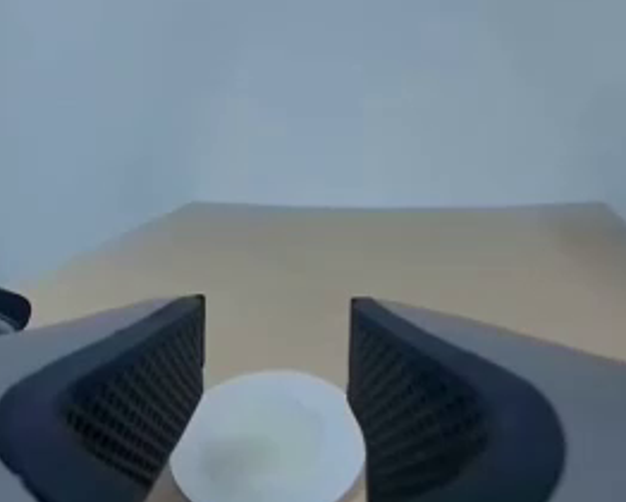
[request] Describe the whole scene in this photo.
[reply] Two gripper fingers with dark, ridged pads reach in from the lower left and lower right. A round white object sits between them at the bottom, over a plain tan surface. Behind the surface are plain, pale blue-grey walls, and a small dark object pokes in at the left edge.
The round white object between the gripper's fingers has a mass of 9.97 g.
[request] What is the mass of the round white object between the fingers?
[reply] 9.97 g
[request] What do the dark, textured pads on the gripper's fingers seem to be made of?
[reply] Black rubber or soft plastic
[request] how far is the spot at column 268, row 450 from point column 256, row 273 in real life
Use a full sentence.
[reply] The distance separating point column 256, row 273 and the spot at column 268, row 450 is roughly 30.8 centimetres.
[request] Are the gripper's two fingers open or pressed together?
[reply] The two fingers are open, with a clear gap between them.
[request] Is the camera closer to the spot at column 268, row 450 than to point column 256, row 273?
[reply] yes
